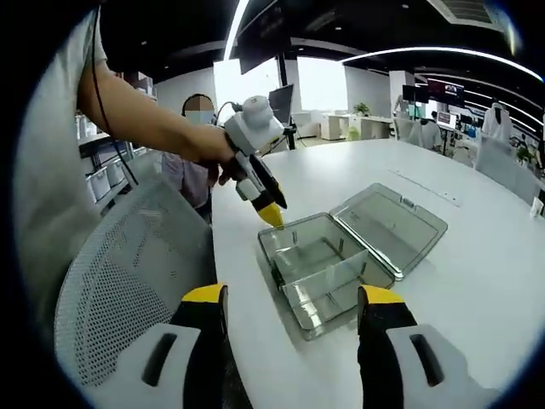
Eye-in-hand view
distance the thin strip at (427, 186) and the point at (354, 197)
348 mm
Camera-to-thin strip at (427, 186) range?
435 mm
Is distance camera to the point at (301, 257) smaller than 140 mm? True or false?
false
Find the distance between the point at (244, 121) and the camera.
219 mm
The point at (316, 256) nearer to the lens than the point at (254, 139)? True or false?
false
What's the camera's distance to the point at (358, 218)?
273 mm
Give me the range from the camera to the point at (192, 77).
2872 mm
